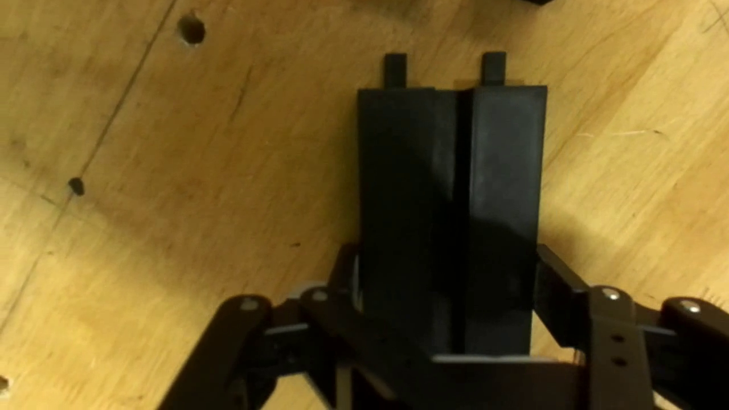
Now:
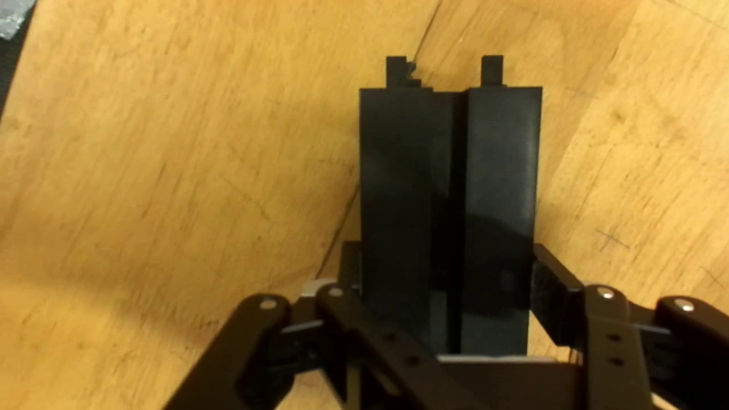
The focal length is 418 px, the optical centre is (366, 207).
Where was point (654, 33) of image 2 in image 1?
out of view
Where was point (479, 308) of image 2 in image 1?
moved
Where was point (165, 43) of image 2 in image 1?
out of view
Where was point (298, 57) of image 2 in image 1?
out of view
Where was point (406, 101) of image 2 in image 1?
moved
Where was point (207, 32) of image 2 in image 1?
out of view
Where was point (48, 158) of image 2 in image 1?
out of view
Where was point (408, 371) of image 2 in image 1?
on the gripper
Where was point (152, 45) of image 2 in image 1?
out of view
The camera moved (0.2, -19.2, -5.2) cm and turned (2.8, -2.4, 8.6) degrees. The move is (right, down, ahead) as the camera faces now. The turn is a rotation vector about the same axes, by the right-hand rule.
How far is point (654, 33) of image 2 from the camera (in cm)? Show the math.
Match in image 1: out of view, so can't triangulate
Estimated depth ≈ 17.4 cm
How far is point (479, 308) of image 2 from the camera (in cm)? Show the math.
Match in image 1: it moved, so can't triangulate
Estimated depth ≈ 16.1 cm
